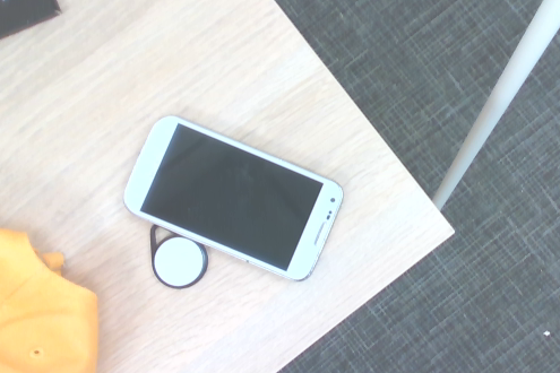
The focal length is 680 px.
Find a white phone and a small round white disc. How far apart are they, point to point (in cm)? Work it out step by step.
White phone: pixel (231, 194), depth ≈ 42.6 cm
Small round white disc: pixel (179, 260), depth ≈ 42.9 cm
Gap across the image ≈ 5.3 cm
Depth gap = 42.9 - 42.6 = 0.3 cm
Straight-line distance = sqrt(gap across the image^2 + depth gap^2) = sqrt(5.3^2 + 0.3^2) = 5.3 cm
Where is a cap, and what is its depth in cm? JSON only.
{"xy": [41, 349], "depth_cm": 37.7}
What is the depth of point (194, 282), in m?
0.432
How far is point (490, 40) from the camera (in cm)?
117.7
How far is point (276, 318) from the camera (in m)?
0.428
